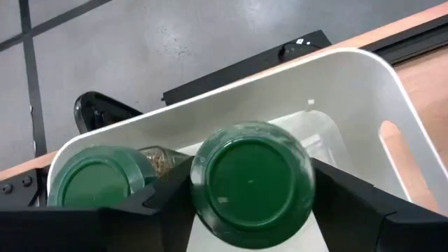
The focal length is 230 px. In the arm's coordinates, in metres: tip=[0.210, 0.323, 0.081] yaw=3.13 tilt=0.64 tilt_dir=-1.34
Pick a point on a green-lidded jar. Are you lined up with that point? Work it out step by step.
Green-lidded jar: pixel (252, 184)
Going straight down, the gripper lands at: (247, 167)
Error right in the image ≈ 0.005 m
Error up in the image ≈ -0.008 m
Image right, in the arm's axes = (cos(yaw), sin(yaw)) = (cos(3.13), sin(3.13)) = (-1.000, 0.012)
Image up, in the arm's axes = (-sin(yaw), cos(yaw)) = (-0.012, -1.000)
Move = error right × image right + error up × image up = 0.005 × (-1.000, 0.012) + (-0.008) × (-0.012, -1.000) = (-0.005, 0.008) m
Goal = tip + move = (0.210, 0.323) + (-0.005, 0.008) = (0.205, 0.331) m
Length of the move = √((-0.005)² + 0.008²) = 0.009 m
Lined up (within 0.02 m)? 0.009 < 0.02, so yes
